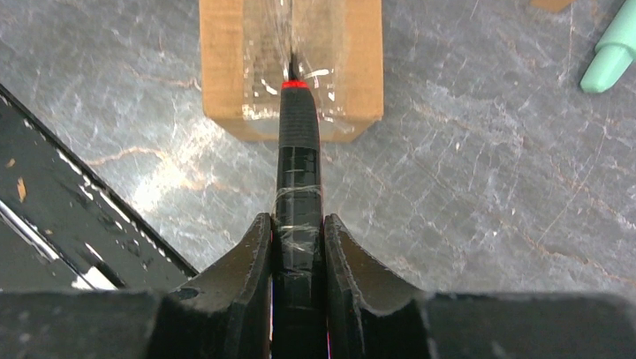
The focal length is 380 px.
Looking at this photo, what's the depth of the box at pixel (290, 45), in cm? Answer: 19.9
How far away does the black-handled cutter at pixel (299, 160) sit from the point where this was shot, in cm? Answer: 13.6
If you measured from the camera, how much farther would the spot at pixel (570, 209) be than the spot at pixel (329, 271), in cm? Answer: 22.4
The spot at pixel (518, 348) or the spot at pixel (226, 114), farther from camera? Answer: spot at pixel (226, 114)
